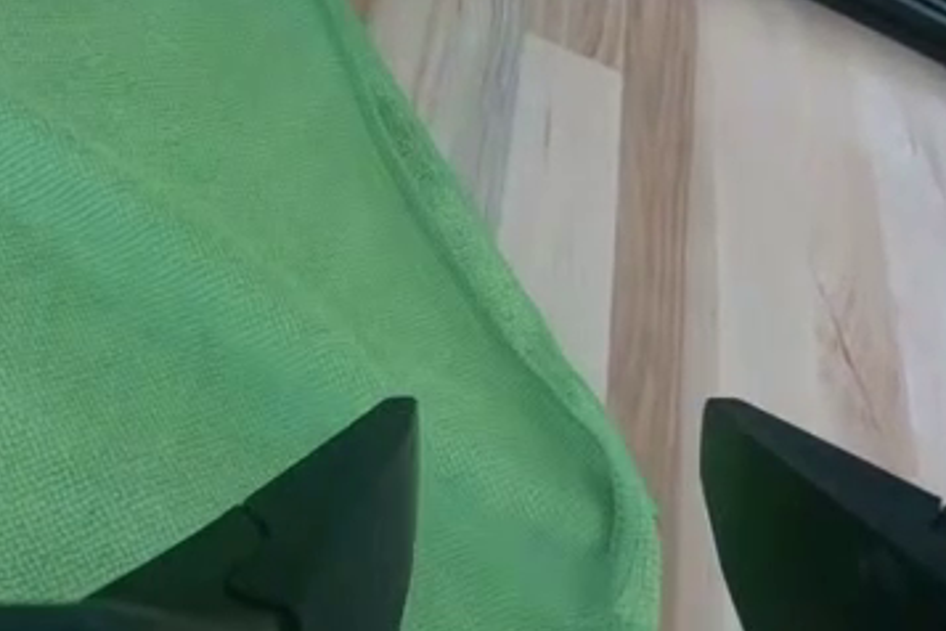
1. pointing line of jaws within 5 cm of the cloth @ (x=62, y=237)
(yes/no)
no
